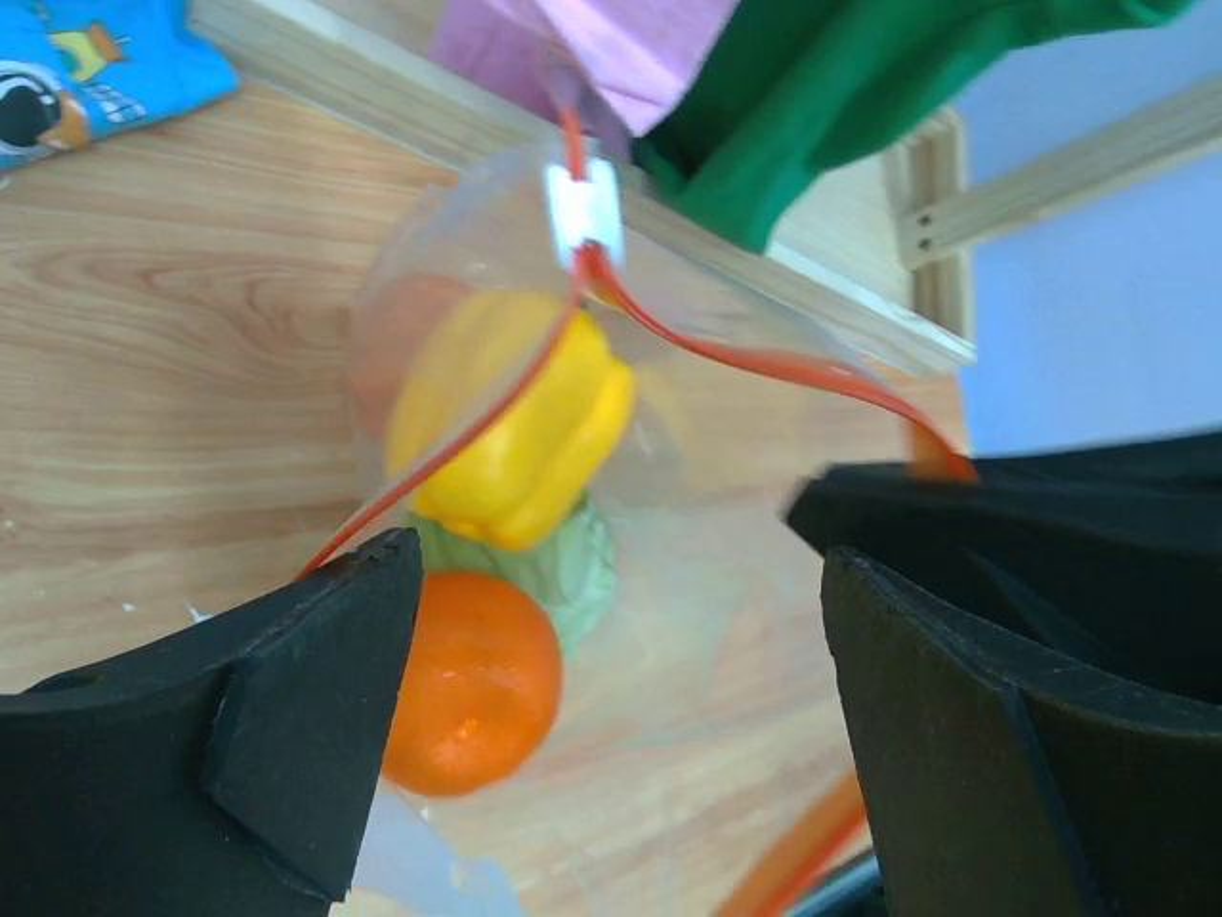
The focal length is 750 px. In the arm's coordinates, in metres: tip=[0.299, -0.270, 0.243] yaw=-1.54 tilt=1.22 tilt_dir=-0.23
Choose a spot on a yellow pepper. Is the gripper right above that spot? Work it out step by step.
Yellow pepper: at (516, 482)
Going straight down, the gripper lands at: (323, 612)
Error right in the picture ≈ 0.015 m
Error up in the picture ≈ 0.033 m
Picture right, in the arm's axes = (cos(yaw), sin(yaw)) = (cos(-1.54), sin(-1.54)) = (0.031, -1.000)
Picture up, in the arm's axes = (-sin(yaw), cos(yaw)) = (1.000, 0.031)
Move = error right × picture right + error up × picture up = 0.015 × (0.031, -1.000) + 0.033 × (1.000, 0.031) = (0.033, -0.014) m
New position = tip + move = (0.299, -0.270) + (0.033, -0.014) = (0.332, -0.284) m
Distance to move = √(0.033² + (-0.014)²) = 0.036 m
Lined up (within 0.02 m)? 0.036 ≥ 0.02, so no
